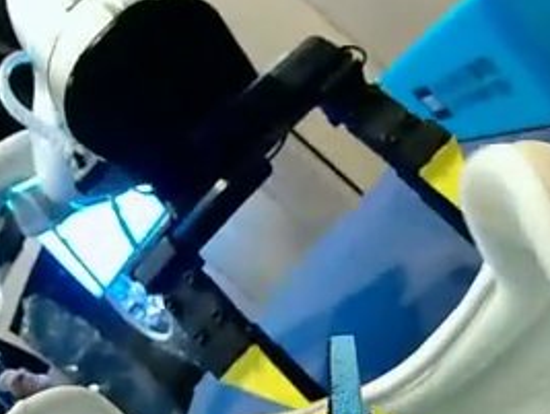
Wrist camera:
Of the spot at pixel <221, 3> and the spot at pixel <505, 23>, the one farther from the camera is the spot at pixel <221, 3>.
Of the spot at pixel <254, 345> and the spot at pixel <83, 365>, the one in front from the camera's view is the spot at pixel <254, 345>.
For the spot at pixel <281, 237> versus the spot at pixel <375, 322>, closer to the camera is the spot at pixel <375, 322>.
Looking through the camera, the spot at pixel <415, 104> is about 22 inches away.
